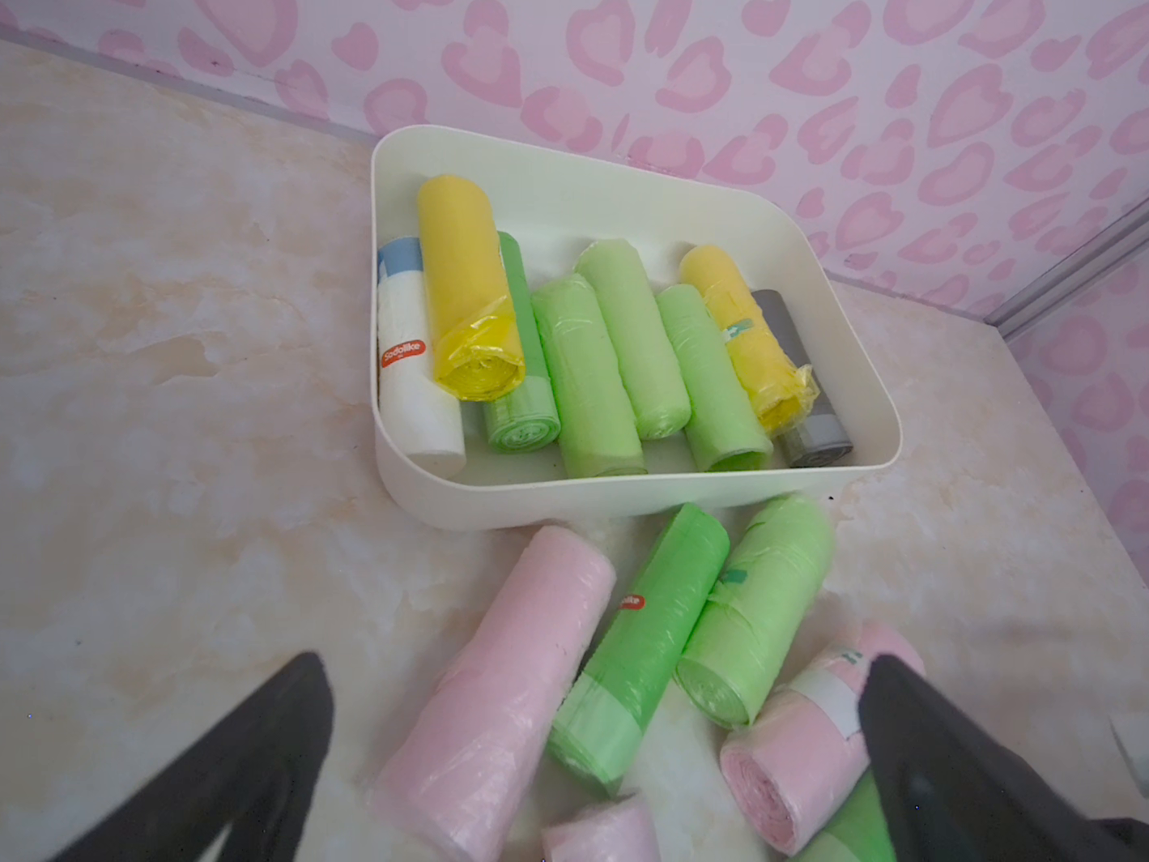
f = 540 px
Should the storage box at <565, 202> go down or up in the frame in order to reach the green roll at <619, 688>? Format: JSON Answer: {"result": "down"}
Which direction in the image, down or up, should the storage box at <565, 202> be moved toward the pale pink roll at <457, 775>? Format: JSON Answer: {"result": "down"}
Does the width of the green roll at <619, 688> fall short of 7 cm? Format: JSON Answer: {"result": true}
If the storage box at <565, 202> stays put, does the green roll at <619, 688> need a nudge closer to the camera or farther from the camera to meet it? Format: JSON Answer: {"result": "farther"}
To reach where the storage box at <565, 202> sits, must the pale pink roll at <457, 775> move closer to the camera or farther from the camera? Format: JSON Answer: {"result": "farther"}
